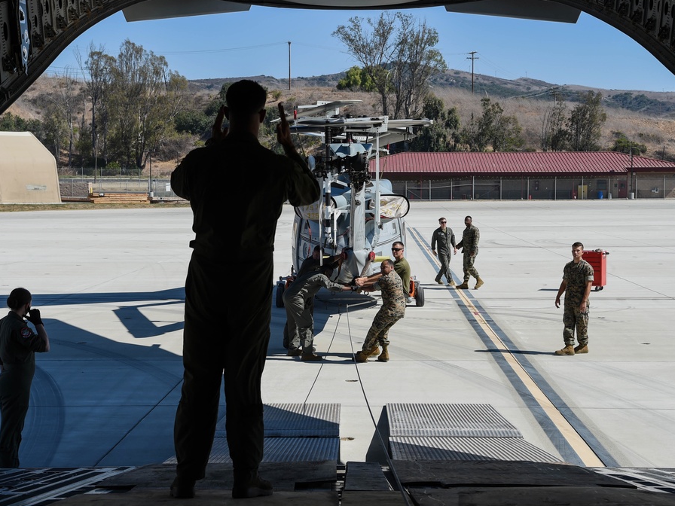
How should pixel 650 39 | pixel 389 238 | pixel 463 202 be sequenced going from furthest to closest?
pixel 463 202, pixel 389 238, pixel 650 39

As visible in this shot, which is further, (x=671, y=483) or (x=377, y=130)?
(x=377, y=130)

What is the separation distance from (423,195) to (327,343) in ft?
173

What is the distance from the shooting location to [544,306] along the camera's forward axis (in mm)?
14997

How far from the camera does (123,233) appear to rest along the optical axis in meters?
32.6

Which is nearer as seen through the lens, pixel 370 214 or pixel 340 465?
pixel 340 465

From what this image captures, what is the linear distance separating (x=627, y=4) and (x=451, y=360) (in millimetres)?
5893

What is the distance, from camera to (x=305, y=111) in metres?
11.3

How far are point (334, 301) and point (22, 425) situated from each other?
9.48 meters

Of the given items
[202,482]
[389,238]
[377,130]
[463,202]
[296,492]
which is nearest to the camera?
[296,492]

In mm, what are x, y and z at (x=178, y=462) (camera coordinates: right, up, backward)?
(-718, -946, -3311)

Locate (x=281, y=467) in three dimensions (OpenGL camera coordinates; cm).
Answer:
(-32, -125, -424)

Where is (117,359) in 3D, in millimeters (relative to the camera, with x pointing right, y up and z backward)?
(-3237, -1567, -10814)

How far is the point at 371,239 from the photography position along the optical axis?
45.5ft

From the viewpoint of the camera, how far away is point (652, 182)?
65.2 m

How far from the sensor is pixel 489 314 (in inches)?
564

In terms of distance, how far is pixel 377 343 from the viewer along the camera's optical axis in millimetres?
10556

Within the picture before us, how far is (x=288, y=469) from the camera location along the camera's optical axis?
13.6 ft

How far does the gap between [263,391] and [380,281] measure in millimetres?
2724

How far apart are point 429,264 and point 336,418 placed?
52.1 feet

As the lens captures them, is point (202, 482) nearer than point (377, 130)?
Yes

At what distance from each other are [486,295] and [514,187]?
165 feet

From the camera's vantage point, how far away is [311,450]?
17.0 feet
